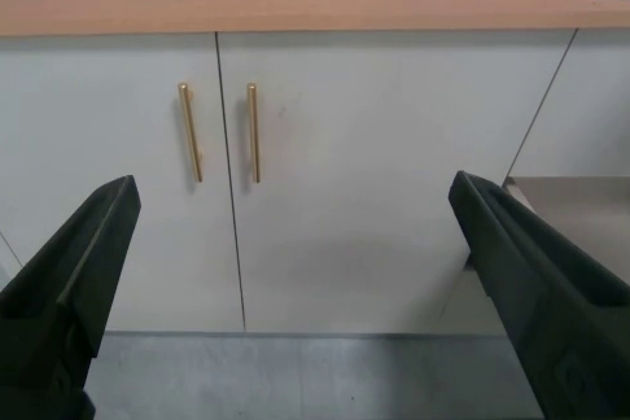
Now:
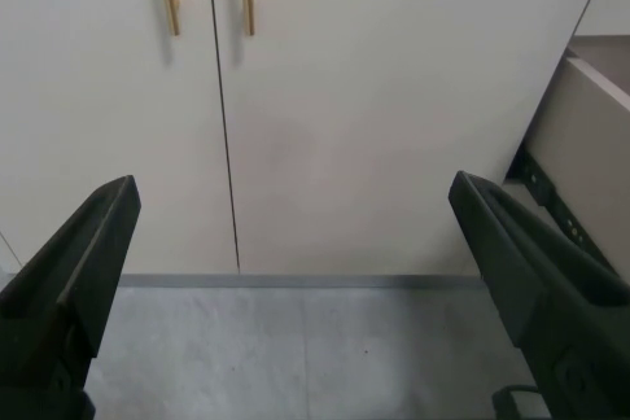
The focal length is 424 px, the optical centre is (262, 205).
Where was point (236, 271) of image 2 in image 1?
[242, 329]
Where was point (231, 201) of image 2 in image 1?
[239, 281]
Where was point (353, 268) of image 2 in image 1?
[342, 328]
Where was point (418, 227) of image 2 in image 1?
[395, 300]
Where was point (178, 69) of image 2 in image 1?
[199, 196]
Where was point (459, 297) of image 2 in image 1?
[434, 348]
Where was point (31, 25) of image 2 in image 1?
[84, 167]
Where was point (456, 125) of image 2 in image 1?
[423, 232]
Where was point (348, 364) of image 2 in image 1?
[337, 410]
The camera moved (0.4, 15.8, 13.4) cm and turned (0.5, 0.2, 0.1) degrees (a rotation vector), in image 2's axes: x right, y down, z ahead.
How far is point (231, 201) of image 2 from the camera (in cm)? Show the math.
Same point in image 1: (239, 281)
Lens distortion: small
With the camera's turn undone = (239, 281) rotated by (-0.5, -0.2, -0.1) degrees = (238, 285)
Shift in y = 285 - 201 = 84 px
Pixels from centre = 285 - 205 = 80 px
Depth = (focal length × move down - pixels from centre × move ahead) / shift = (424 × 15.8 - 80 × 13.4) / 84 = (6699.2 - 1072) / 84 = 5627.2 / 84 = 67.0 cm
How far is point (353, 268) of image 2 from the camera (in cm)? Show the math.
Same point in image 1: (342, 328)
Lens distortion: small
With the camera's turn undone = (342, 328) rotated by (-0.5, -0.2, -0.1) degrees = (341, 332)
Shift in y = 332 - 268 = 64 px
Pixels from centre = 332 - 205 = 127 px
Depth = (focal length × move down - pixels from centre × move ahead) / shift = (424 × 15.8 - 127 × 13.4) / 64 = (6699.2 - 1701.8) / 64 = 4997.4 / 64 = 78.1 cm
